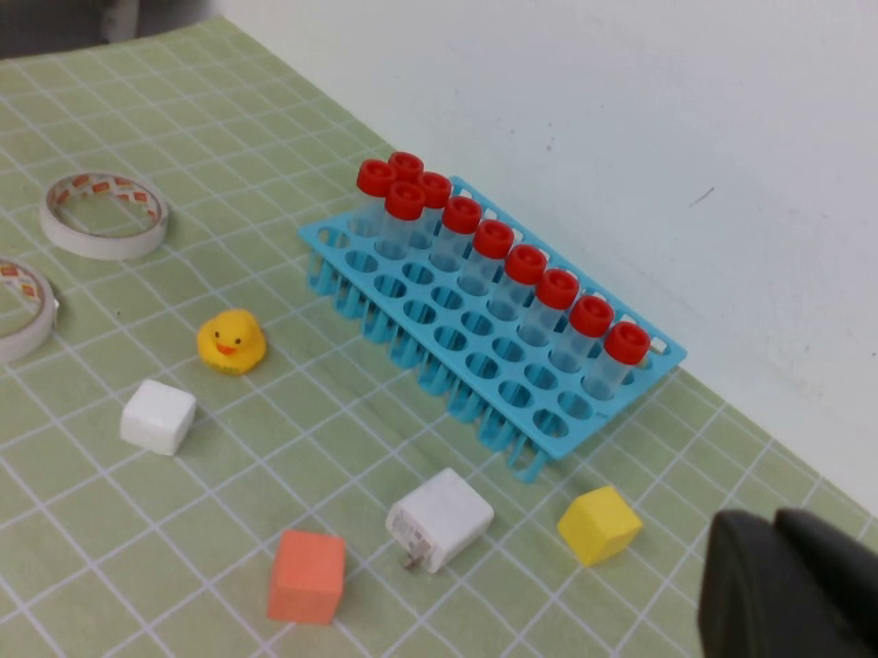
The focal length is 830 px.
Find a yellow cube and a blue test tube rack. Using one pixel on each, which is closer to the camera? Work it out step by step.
Yellow cube: pixel (600, 524), depth: about 54.3 cm
Blue test tube rack: pixel (410, 307), depth: about 64.2 cm
Comparison: 54.3 < 64.2
Closer to the camera: yellow cube
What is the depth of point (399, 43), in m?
0.859
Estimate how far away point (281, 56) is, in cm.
98.2
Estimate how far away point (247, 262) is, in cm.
69.3
